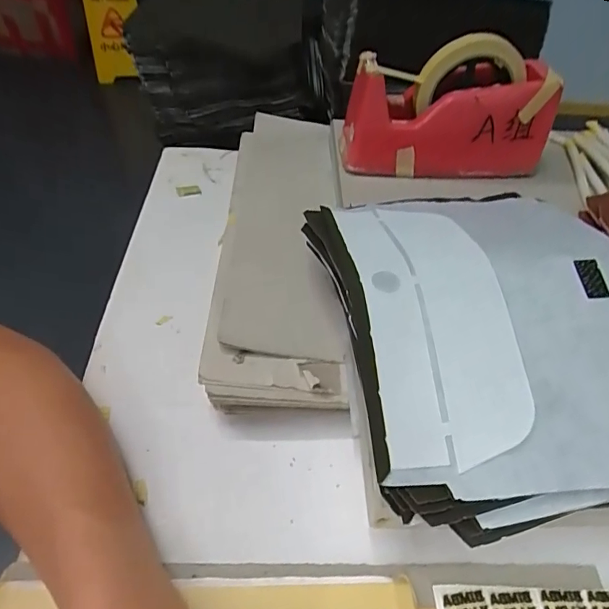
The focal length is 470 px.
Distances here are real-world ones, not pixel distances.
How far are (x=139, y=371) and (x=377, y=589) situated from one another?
0.775ft

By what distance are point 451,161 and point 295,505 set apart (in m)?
0.353

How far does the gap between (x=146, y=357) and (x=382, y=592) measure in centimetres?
24.7

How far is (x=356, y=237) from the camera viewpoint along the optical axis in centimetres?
33.6

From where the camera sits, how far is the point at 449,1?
555 millimetres

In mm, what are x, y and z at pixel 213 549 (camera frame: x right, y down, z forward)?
(-58, 155, 296)

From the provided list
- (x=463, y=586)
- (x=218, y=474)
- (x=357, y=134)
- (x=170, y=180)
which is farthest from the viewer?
(x=170, y=180)

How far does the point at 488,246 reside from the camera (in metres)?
0.327

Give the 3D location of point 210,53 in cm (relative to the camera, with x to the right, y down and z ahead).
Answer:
(-10.2, -27.3, 50.9)

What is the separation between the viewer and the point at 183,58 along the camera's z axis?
533mm

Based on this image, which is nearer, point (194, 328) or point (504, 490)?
point (504, 490)

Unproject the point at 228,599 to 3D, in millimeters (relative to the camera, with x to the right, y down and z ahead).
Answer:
(-44, 170, 269)

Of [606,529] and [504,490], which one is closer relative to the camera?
[504,490]

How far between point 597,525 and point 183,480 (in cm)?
27.2

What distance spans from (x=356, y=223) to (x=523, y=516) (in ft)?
0.718

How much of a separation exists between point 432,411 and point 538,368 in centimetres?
7.3

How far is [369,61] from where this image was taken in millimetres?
450

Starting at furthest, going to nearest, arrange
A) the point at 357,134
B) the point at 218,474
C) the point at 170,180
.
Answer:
the point at 170,180 → the point at 357,134 → the point at 218,474

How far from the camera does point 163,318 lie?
415 millimetres

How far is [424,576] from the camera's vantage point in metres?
0.293

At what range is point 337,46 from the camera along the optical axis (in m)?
0.587

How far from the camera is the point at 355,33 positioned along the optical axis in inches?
21.15

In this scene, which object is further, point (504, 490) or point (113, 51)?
point (113, 51)
